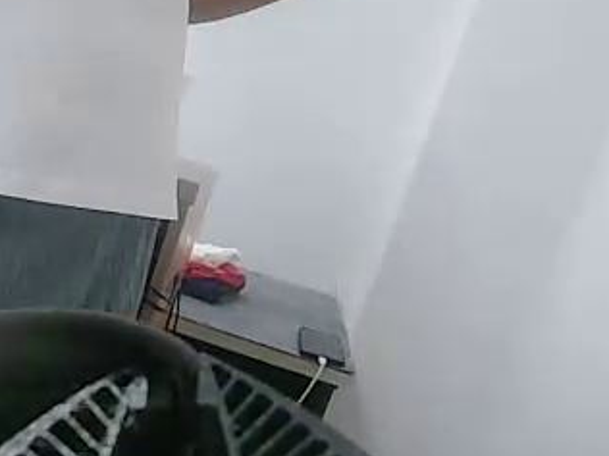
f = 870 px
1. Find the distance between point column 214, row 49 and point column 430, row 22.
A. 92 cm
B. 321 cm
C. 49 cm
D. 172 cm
C. 49 cm
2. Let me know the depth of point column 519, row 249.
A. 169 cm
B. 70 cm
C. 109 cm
A. 169 cm
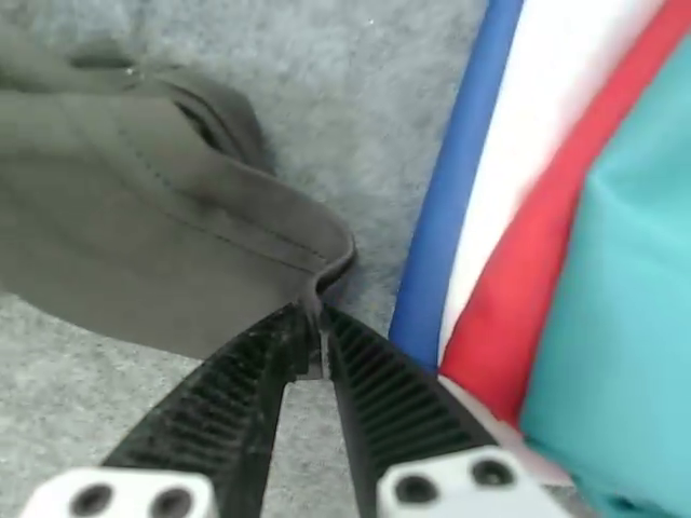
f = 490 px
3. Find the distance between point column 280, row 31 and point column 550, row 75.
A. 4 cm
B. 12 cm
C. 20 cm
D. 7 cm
D. 7 cm
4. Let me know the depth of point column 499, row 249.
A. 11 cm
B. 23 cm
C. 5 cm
A. 11 cm
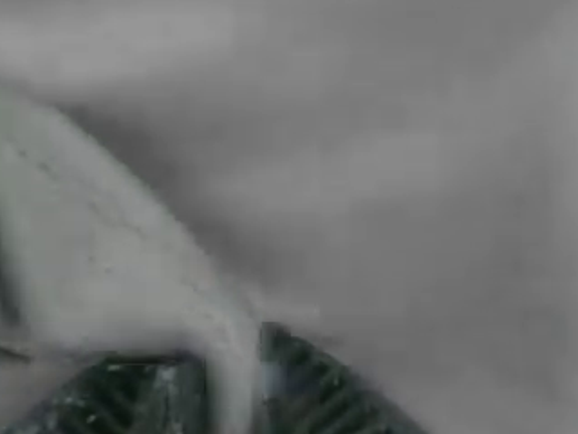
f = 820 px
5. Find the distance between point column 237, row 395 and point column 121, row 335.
2 cm
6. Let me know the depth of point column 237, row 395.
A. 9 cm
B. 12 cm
B. 12 cm
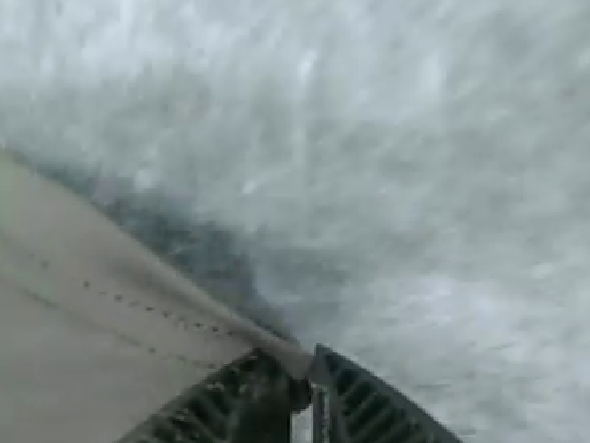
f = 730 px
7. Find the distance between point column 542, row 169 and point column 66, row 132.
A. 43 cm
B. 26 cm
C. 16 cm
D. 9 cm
D. 9 cm
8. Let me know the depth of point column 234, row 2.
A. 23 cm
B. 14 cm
B. 14 cm
